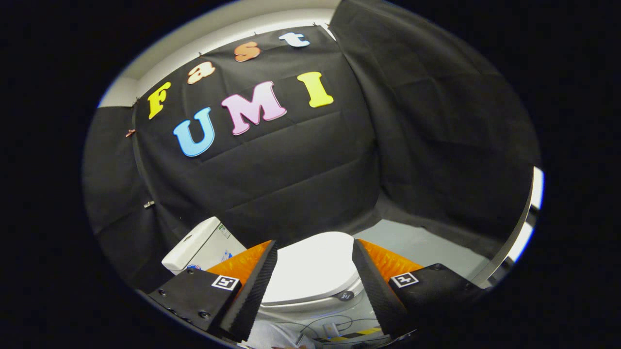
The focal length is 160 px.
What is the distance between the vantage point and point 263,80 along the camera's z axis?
0.834 meters

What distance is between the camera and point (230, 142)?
2.837 feet

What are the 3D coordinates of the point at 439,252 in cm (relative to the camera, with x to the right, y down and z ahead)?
(71.0, 46.8, 59.8)

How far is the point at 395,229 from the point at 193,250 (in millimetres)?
1186

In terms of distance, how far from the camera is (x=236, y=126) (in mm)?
855

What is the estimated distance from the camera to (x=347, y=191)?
3.597ft

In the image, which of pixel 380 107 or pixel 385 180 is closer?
pixel 380 107

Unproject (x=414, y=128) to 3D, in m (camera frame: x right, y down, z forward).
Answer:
(0.506, -0.306, 0.650)

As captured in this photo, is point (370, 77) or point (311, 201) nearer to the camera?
point (370, 77)

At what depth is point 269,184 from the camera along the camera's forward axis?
97.7 cm

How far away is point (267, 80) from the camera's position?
0.838 m

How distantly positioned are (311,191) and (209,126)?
85.3 centimetres

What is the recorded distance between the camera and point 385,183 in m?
1.076

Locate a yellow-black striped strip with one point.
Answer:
(361,333)

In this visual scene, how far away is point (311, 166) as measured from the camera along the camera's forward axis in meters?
0.999

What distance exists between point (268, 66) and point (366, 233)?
5.311 ft

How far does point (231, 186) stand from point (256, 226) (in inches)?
14.40

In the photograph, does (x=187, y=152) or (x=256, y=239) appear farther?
(x=256, y=239)
